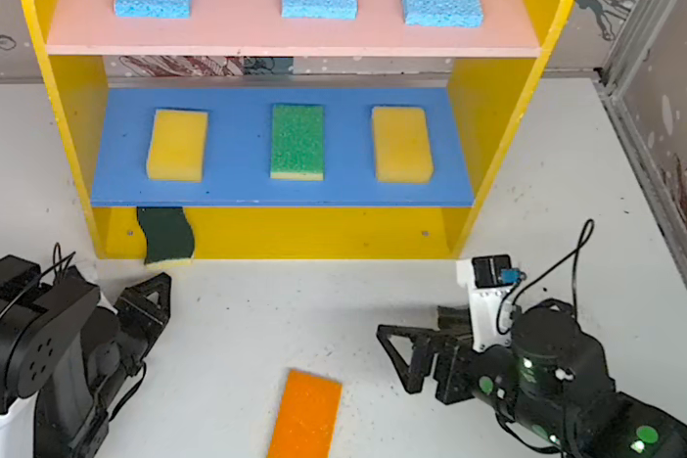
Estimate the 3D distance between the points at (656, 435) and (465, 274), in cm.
20.5
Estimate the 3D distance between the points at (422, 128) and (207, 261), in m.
0.344
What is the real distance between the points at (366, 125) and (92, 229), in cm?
39.7
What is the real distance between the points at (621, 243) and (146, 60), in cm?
81.0
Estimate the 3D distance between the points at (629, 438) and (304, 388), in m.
0.388
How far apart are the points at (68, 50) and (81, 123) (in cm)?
13.0
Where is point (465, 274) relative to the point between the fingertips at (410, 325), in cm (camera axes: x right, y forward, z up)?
3.6, -8.0, 7.2
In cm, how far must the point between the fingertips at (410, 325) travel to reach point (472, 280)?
11.5
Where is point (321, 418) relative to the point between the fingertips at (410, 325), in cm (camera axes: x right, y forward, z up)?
-9.3, 5.5, -12.5
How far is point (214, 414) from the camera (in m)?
0.871
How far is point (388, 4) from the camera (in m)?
0.737
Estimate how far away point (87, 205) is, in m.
0.909
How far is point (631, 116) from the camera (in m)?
1.238
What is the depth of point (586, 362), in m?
0.573
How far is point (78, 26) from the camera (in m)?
0.719
